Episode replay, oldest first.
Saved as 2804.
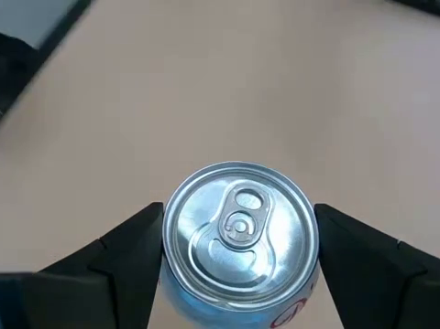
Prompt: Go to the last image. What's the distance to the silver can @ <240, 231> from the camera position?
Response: It's 10.0 centimetres away.

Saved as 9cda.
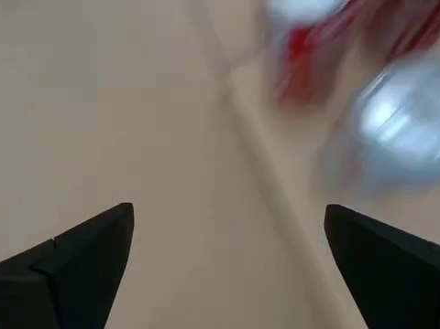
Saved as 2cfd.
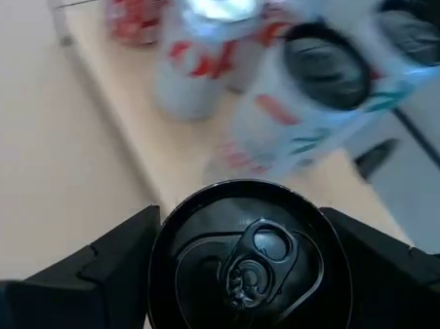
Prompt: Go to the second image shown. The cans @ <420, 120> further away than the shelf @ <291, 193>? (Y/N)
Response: N

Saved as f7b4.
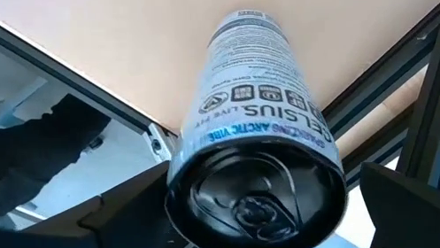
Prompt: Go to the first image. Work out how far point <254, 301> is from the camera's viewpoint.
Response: Close to 8.9 centimetres.

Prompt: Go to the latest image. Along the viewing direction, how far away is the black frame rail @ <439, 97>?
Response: Looks like 14.4 centimetres.

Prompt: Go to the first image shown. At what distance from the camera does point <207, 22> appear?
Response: I'd estimate 40.5 centimetres.

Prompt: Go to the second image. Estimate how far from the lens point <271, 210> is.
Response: Close to 31.5 centimetres.

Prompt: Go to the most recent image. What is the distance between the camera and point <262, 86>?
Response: Estimated at 8.3 centimetres.

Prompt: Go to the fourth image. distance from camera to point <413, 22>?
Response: About 19.1 centimetres.

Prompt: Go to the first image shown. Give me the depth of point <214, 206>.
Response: Maybe 10.5 centimetres.

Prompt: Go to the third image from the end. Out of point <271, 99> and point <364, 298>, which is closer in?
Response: Point <364, 298> is nearer the lens.

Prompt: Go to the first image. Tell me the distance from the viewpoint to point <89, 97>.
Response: Close to 32.2 centimetres.

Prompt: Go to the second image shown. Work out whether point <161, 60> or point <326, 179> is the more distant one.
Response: It would be point <161, 60>.

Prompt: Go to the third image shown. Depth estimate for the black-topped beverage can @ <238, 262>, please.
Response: 8.5 centimetres from the camera.

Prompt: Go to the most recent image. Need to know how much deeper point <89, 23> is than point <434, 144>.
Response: Point <89, 23> is farther by 9.6 centimetres.

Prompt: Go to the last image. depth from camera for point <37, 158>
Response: Approximately 65.3 centimetres.

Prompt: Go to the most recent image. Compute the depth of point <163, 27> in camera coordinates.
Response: 22.0 centimetres from the camera.

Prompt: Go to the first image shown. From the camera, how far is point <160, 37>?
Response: 37.9 centimetres, roughly.

